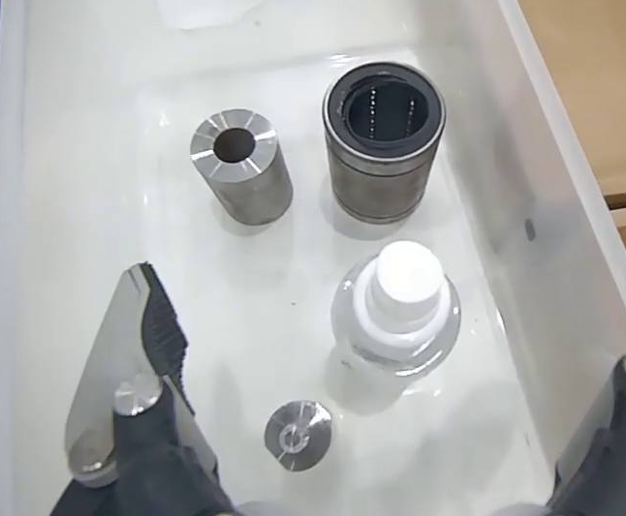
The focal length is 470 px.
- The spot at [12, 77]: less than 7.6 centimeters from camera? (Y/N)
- N.
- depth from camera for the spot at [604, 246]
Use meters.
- 0.135 meters.
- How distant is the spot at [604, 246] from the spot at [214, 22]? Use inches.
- 8.8 inches.
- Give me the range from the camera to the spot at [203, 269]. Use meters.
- 0.253 meters.
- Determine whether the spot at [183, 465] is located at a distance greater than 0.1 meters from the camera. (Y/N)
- N.
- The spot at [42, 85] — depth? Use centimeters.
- 20.1 centimeters.
